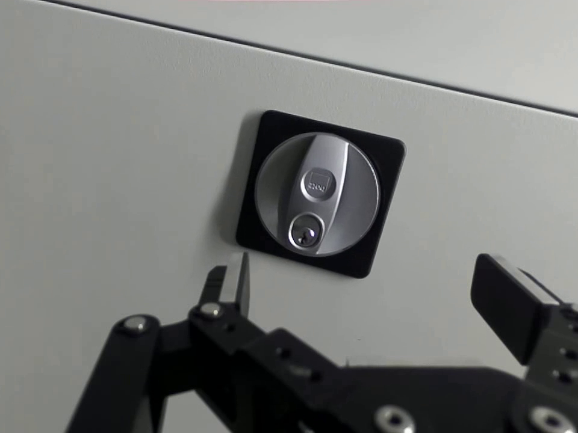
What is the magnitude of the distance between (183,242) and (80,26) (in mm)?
150

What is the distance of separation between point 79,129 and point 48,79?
3.8 cm

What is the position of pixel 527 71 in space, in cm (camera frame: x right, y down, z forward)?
(14.1, -8.6, 24.8)

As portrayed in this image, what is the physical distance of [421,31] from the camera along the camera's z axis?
25.2cm

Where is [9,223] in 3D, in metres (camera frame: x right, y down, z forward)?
(-0.196, 0.005, 0.284)

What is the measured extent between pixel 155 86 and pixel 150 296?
138 millimetres

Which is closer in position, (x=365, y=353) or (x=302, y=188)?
(x=302, y=188)

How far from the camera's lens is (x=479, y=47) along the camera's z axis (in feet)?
0.816

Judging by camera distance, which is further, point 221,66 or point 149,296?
point 149,296

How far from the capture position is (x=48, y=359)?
0.300m

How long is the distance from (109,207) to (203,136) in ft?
0.266

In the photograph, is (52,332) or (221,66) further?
(52,332)

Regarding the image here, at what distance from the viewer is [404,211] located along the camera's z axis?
9.74 inches

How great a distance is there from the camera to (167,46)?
0.249m

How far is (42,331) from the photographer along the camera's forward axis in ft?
0.973

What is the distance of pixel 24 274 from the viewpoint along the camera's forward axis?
0.952 ft

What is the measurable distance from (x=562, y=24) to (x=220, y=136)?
20.9cm

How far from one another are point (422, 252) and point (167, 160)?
169 millimetres

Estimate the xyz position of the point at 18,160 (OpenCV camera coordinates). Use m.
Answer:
(-0.183, -0.038, 0.275)

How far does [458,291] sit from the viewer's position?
0.252m

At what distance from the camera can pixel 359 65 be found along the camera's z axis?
0.260m
